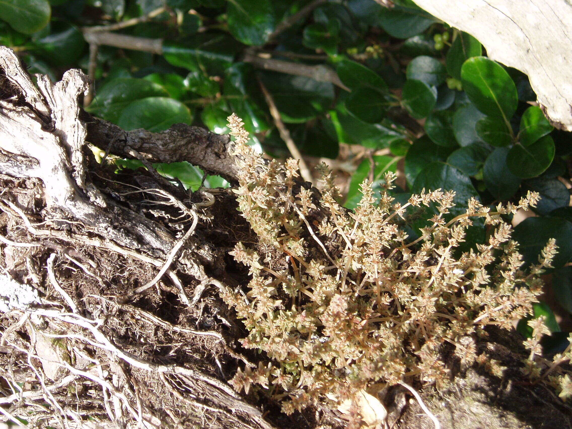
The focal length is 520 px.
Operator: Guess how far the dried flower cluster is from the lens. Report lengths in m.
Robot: 0.224
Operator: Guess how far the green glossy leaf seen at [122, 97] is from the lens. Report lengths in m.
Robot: 0.328
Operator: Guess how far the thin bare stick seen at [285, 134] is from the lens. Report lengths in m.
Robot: 0.393
